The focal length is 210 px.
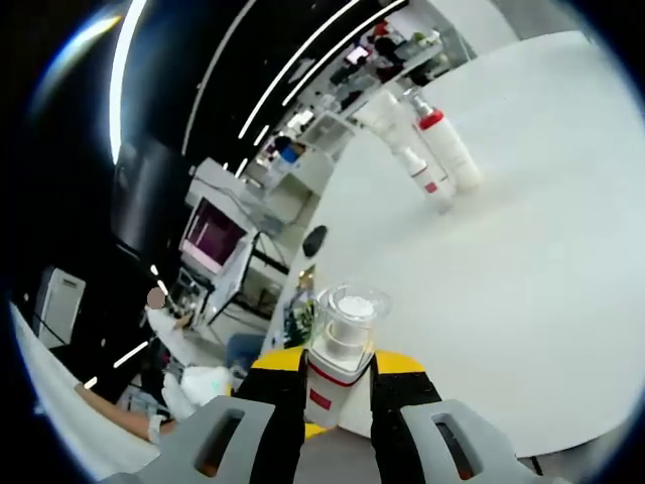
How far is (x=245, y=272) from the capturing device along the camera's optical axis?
611 millimetres

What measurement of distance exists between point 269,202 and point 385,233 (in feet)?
11.294

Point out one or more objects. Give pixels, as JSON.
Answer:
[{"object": "clear-capped bottle", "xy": [341, 343]}, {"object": "white table", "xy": [525, 272]}]

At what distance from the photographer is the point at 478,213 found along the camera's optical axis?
0.242 meters

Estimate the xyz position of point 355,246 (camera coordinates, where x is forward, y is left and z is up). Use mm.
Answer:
(440, -39, 11)

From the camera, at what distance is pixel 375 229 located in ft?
1.366

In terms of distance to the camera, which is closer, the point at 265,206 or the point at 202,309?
the point at 202,309

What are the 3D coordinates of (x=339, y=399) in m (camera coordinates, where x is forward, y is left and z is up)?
(0.094, -0.002, -0.078)

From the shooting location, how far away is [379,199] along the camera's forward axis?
1.536 ft

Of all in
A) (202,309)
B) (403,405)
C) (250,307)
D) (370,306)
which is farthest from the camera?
(250,307)

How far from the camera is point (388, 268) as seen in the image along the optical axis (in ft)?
1.077

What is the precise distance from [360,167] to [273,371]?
0.701 m

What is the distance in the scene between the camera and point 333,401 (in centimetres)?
9.6

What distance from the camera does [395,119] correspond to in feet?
0.763

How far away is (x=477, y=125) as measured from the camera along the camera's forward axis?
321 millimetres

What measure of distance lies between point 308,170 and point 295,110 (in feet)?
7.372

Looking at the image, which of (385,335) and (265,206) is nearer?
(385,335)

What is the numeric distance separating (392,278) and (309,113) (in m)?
4.401
